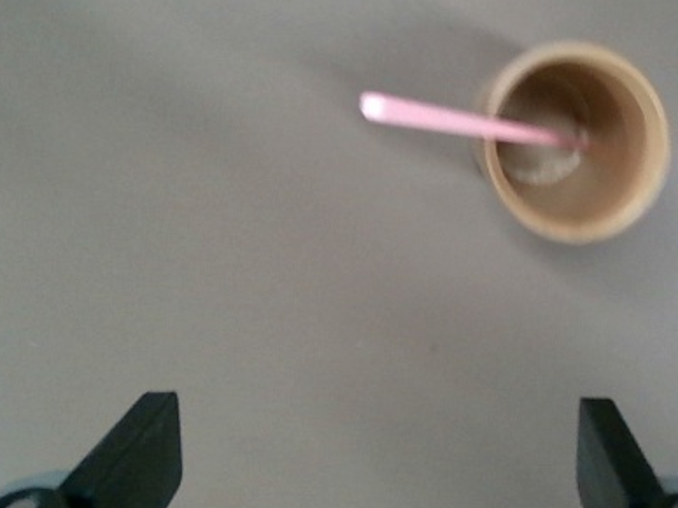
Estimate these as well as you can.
Question: How much reach is still needed along the approach axis to get level with the wooden cup at (575, 142)?
A) 138 mm
B) 375 mm
C) 227 mm
D) 83 mm
Answer: C

Question: How far past the fingertips, in the pointing direction, is the chopstick at (452, 121)?
A) 93 mm
B) 239 mm
C) 58 mm
D) 149 mm
Answer: A

Question: The chopstick at (452, 121): lateral and vertical shift needed to align the TCP?
A) right: 20 mm; down: 65 mm
B) right: 20 mm; up: 65 mm
Answer: B

Question: Before approaching the wooden cup at (575, 142), how far must I move horizontally and vertically to be lined up?
A) left: 95 mm; up: 47 mm
B) left: 95 mm; down: 47 mm
C) right: 95 mm; down: 47 mm
D) right: 95 mm; up: 47 mm
Answer: D

